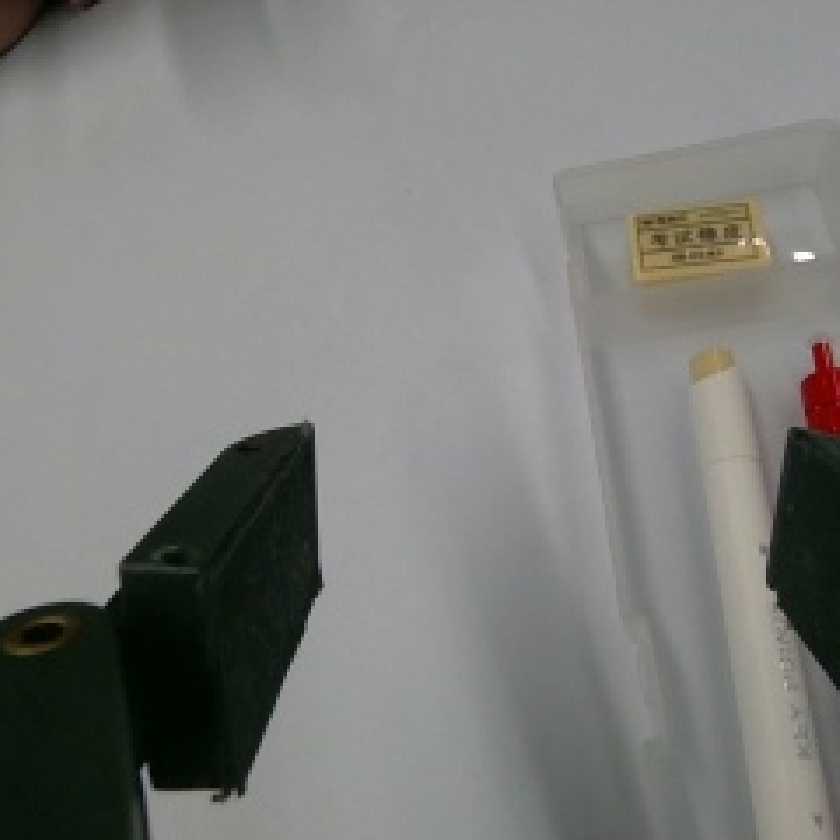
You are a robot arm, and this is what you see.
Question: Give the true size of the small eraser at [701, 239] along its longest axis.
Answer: 32 mm.

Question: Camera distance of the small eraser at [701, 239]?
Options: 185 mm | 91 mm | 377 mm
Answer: 185 mm

